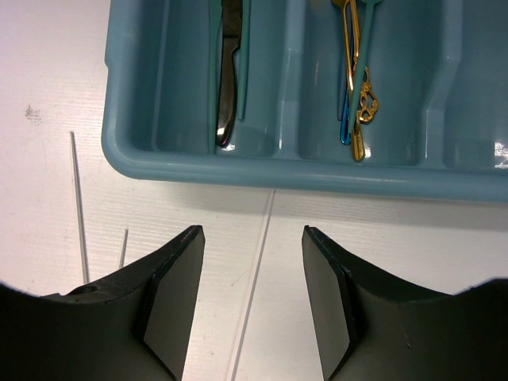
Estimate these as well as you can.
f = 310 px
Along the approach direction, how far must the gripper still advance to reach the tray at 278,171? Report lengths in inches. 3 inches or so.
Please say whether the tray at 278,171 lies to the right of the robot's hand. yes
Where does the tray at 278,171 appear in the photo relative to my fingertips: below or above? In the photo, the tray at 278,171 is above the fingertips.
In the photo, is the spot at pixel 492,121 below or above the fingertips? The spot at pixel 492,121 appears above the fingertips in the photo.
